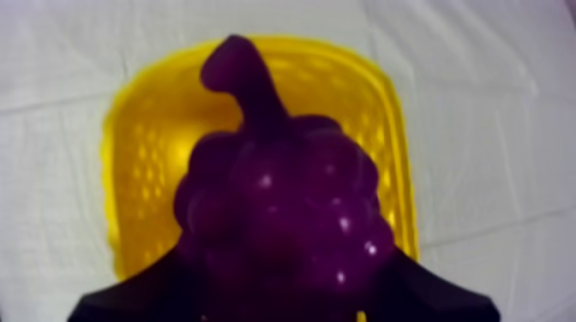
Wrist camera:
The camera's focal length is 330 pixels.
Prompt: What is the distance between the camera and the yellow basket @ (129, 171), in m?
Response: 0.172 m

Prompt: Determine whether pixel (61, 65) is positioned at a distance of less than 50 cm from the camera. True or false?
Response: True

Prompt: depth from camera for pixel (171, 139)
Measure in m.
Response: 0.240 m

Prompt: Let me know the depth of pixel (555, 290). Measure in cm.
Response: 35.8 cm

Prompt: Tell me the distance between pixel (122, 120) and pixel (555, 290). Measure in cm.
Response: 56.1 cm

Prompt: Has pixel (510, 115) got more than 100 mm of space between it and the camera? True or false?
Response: True

